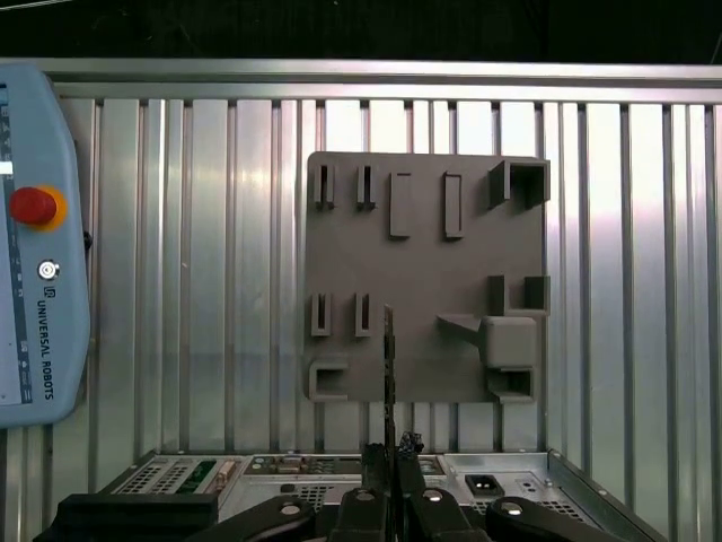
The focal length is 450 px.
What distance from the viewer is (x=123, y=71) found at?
1.296ft

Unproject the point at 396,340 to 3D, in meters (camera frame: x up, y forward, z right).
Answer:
(-0.057, 0.393, 0.031)

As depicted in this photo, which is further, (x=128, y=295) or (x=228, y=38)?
(x=228, y=38)

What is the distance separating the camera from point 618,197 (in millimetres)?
402

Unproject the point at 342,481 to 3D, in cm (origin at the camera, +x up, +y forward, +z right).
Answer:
(-15.2, 32.9, -1.4)

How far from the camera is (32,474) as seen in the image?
1.267 ft

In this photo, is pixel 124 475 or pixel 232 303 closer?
pixel 124 475

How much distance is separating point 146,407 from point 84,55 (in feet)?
3.904

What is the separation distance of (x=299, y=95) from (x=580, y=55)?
3.764 feet

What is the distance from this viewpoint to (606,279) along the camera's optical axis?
39.9cm

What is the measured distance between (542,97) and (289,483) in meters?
0.390

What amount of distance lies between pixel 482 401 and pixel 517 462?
59 millimetres

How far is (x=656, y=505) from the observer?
0.393 metres

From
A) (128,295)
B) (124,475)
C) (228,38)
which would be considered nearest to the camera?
(124,475)

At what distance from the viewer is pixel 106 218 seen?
1.286ft

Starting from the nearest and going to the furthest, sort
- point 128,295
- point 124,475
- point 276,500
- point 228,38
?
1. point 276,500
2. point 124,475
3. point 128,295
4. point 228,38

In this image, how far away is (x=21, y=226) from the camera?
35.5 cm

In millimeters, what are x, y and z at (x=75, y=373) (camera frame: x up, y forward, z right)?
(-78, 356, -231)

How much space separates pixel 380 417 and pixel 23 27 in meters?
1.431

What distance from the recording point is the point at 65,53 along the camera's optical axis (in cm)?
117.7

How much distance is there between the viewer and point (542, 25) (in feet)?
4.009

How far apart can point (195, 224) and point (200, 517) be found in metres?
0.238

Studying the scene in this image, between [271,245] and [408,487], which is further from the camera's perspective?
[271,245]
